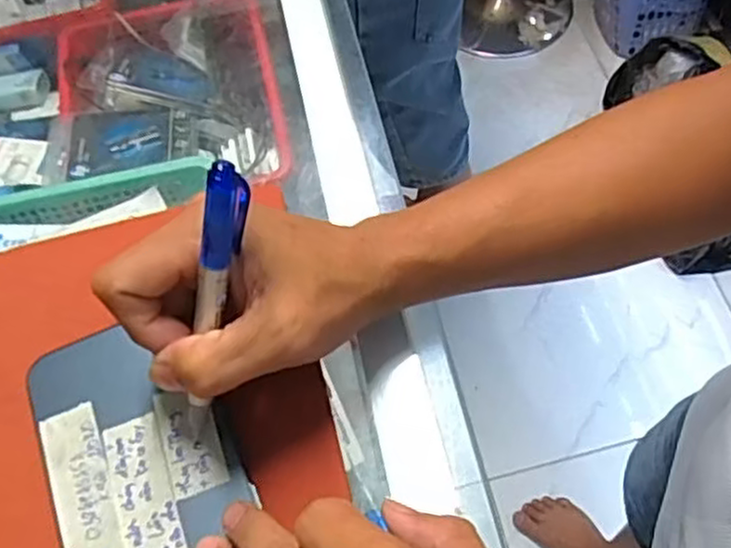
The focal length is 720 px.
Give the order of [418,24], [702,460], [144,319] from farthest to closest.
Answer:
1. [418,24]
2. [702,460]
3. [144,319]

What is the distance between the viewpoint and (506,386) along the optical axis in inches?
54.34

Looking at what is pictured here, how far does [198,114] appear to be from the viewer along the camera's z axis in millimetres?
698

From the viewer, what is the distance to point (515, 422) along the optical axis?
136.8cm

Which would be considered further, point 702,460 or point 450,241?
point 702,460

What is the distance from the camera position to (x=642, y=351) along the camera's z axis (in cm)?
138.0

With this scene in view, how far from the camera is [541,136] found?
1.744m

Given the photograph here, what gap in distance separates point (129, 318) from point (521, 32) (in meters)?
1.722

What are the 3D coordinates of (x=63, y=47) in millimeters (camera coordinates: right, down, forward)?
(-300, -228, 755)

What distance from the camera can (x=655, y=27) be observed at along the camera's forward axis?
163.3 centimetres

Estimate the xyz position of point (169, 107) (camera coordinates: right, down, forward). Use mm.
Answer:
(-181, -156, 694)

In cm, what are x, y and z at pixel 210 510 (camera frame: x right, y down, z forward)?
(-6.3, 9.8, 30.6)

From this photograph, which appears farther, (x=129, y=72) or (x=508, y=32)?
(x=508, y=32)

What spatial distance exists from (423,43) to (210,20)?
0.271 metres

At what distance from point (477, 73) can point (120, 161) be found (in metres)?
1.303

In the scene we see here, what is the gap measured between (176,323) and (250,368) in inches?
1.49

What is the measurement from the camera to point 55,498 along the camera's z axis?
0.318m

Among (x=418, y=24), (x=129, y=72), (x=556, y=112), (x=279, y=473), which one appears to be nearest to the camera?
(x=279, y=473)

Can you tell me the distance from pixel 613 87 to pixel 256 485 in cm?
151.9

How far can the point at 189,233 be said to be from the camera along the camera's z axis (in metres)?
0.280

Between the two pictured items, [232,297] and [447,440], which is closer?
[232,297]

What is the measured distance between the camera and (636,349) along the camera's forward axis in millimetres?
1382

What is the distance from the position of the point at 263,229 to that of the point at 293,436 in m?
0.100
